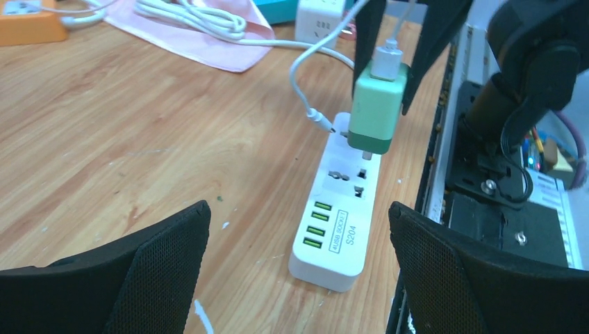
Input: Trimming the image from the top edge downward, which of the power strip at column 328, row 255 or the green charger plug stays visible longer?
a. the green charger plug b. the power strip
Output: b.
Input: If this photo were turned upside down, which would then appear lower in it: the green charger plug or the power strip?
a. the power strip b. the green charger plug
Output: b.
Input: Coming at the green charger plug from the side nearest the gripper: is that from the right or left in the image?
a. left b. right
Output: a.
